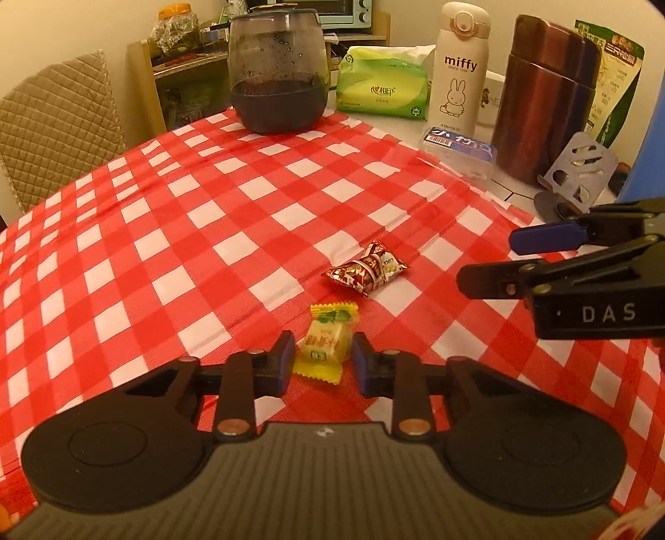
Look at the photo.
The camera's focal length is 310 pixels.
I want the one farther from the camera, the spot at 270,340 or the spot at 538,111. Return JSON.
Answer: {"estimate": "spot at 538,111"}
How far away from the viewer does the spot at 445,496 sit in cm? Return JSON.
Answer: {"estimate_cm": 4}
Tell me the distance between the camera and the spot at 542,73. [cm] Return JSON.
Answer: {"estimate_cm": 22}
Work out how far the spot at 214,254 is from the camera's viewpoint. [cm] Return JSON.
Answer: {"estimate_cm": 22}
